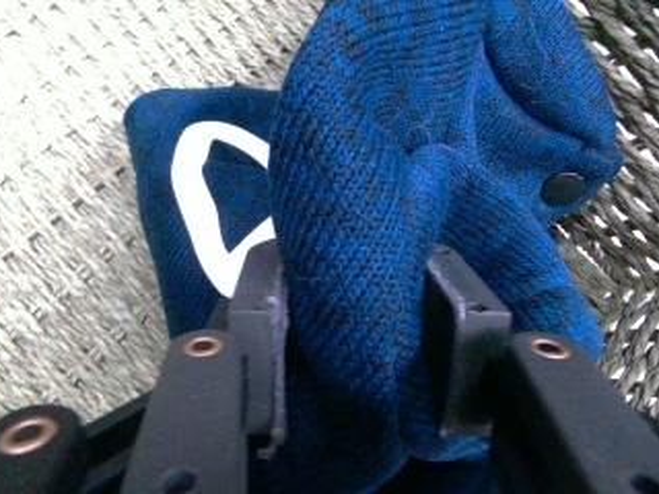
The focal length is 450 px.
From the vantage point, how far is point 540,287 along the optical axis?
97 millimetres

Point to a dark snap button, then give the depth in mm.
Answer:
(563, 188), 135 mm

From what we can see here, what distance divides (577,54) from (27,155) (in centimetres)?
19.1

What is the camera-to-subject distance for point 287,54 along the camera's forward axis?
20.0 cm

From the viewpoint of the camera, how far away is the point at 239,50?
19.6 cm

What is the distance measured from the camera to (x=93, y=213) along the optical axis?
172mm

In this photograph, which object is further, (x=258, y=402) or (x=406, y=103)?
(x=406, y=103)

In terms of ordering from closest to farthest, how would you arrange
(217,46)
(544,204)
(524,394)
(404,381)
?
(524,394) → (404,381) → (544,204) → (217,46)

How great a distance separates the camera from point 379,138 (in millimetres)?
85

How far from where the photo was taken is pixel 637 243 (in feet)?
0.600

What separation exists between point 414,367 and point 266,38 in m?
0.170

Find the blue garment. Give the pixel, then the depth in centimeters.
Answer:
[388, 155], 8.5 centimeters

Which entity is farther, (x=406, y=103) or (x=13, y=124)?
(x=13, y=124)

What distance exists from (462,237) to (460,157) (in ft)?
0.059

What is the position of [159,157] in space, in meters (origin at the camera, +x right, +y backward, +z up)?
(-0.055, -0.141, 0.029)

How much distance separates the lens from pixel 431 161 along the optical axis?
0.096 metres

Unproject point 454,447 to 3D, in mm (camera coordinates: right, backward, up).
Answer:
(24, -86, -38)

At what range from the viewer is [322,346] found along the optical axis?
8.2 cm

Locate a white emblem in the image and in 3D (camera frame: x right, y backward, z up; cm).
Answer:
(202, 194), at (-3.8, -13.2, 1.6)
